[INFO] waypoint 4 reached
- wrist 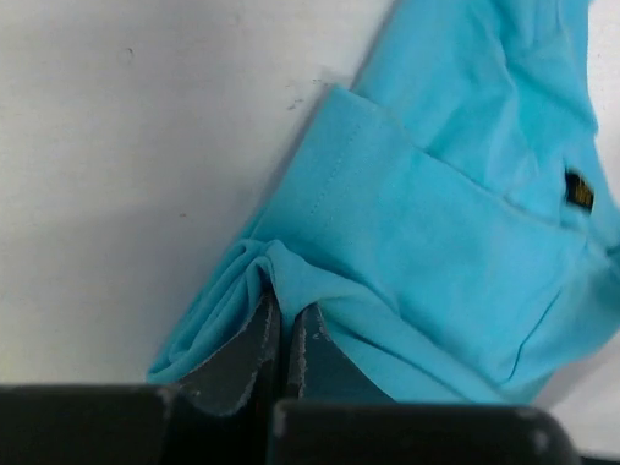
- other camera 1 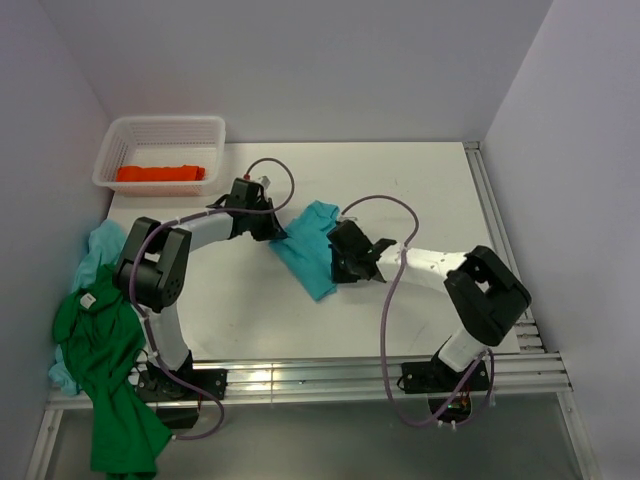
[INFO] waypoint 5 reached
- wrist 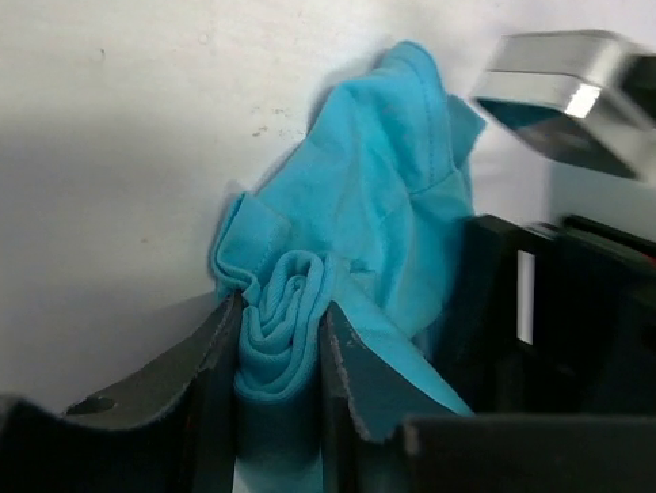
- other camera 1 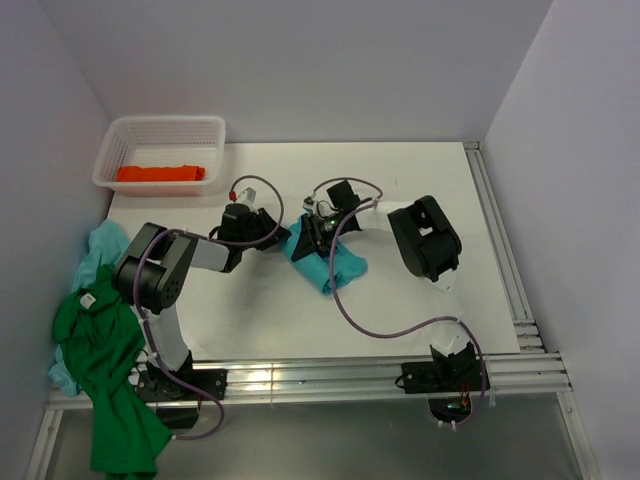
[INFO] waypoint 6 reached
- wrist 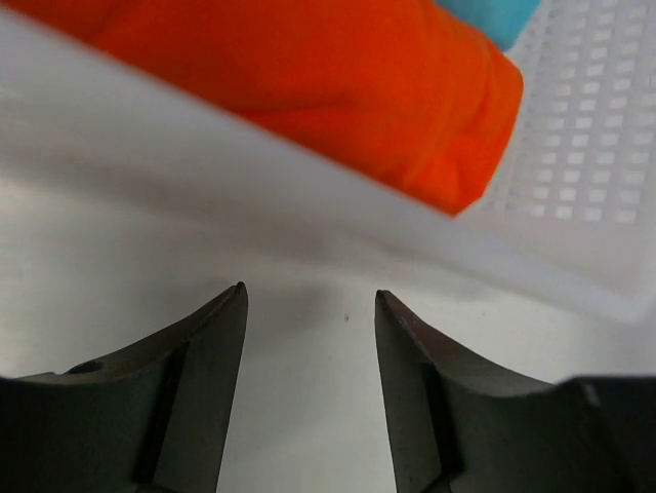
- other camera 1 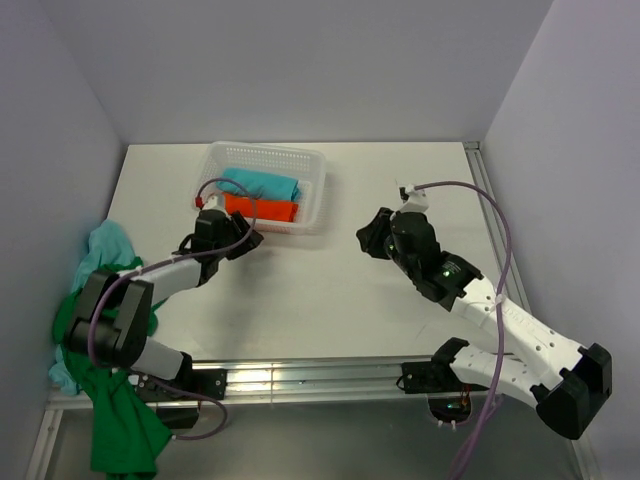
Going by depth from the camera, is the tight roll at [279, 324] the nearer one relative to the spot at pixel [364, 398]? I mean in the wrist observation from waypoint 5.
No.
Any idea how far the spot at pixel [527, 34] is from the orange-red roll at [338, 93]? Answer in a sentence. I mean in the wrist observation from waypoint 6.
I'd say 22.7cm.
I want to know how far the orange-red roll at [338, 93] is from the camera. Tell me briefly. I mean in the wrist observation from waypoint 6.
Roughly 14.3cm.
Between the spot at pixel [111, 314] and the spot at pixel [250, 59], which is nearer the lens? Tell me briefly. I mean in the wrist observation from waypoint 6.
Looks like the spot at pixel [250, 59].
